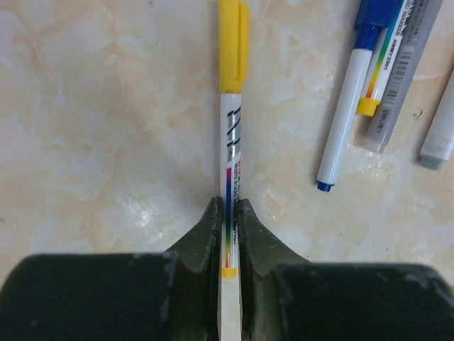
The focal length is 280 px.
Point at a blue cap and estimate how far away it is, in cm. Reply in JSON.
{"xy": [376, 15], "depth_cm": 12.2}
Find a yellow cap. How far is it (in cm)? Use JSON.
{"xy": [237, 60], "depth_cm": 12.4}
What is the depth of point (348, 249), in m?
0.166
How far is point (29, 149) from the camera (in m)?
0.141
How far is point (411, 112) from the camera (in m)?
0.146
